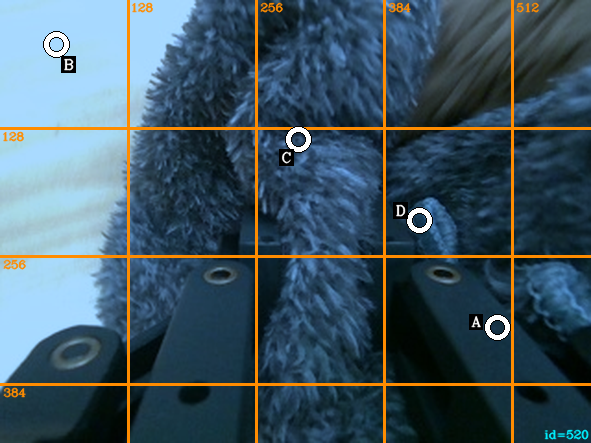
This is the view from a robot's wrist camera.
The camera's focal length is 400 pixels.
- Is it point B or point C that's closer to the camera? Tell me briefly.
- That would be point C.
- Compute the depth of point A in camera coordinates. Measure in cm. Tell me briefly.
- About 6.2 centimetres.
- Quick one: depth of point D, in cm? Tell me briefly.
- Its depth is about 10.3 centimetres.
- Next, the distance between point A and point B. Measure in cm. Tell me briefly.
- 19.0 centimetres
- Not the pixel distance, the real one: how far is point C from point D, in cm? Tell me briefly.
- Around 3.8 centimetres, point to point.
